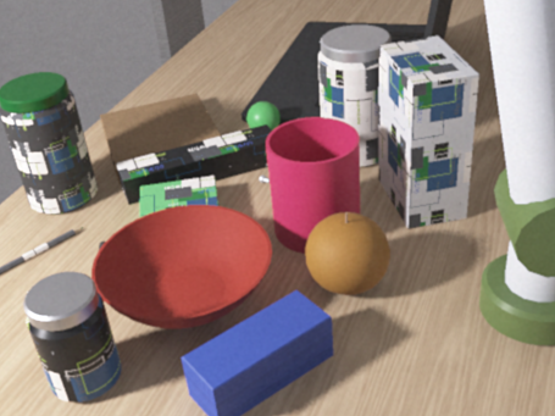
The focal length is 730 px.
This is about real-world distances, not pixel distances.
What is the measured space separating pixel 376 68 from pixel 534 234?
0.304 m

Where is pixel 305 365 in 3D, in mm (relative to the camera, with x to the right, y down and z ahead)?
(23, 131, 609)

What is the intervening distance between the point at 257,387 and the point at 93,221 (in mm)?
337

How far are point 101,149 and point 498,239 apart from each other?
515 millimetres

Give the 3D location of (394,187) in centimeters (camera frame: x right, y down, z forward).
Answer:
(12.5, -2.2, 78.8)

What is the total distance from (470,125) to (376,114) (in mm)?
143

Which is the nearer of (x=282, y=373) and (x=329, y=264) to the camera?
(x=282, y=373)

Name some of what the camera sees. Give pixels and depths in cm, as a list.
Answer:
- jar (353, 82): 80.3 cm
- bowl (182, 265): 73.9 cm
- pencil (17, 261): 76.4 cm
- box (196, 161): 84.8 cm

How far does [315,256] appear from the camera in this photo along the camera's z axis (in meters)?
0.662

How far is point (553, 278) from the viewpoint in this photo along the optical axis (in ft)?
1.973

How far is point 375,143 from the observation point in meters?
0.850

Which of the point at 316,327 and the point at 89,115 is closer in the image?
the point at 316,327

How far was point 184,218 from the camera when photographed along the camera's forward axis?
0.751m

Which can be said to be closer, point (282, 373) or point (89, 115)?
point (282, 373)

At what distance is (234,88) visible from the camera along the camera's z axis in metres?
1.078

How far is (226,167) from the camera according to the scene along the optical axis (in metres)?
0.867

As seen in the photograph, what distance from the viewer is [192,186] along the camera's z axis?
0.817 m

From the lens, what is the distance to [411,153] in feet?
2.343
